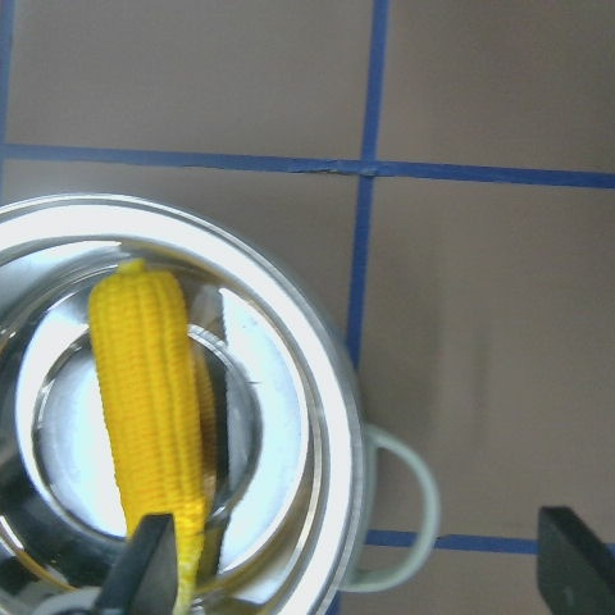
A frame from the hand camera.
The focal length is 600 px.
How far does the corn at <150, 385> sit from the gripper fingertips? Looks like 17.6cm.
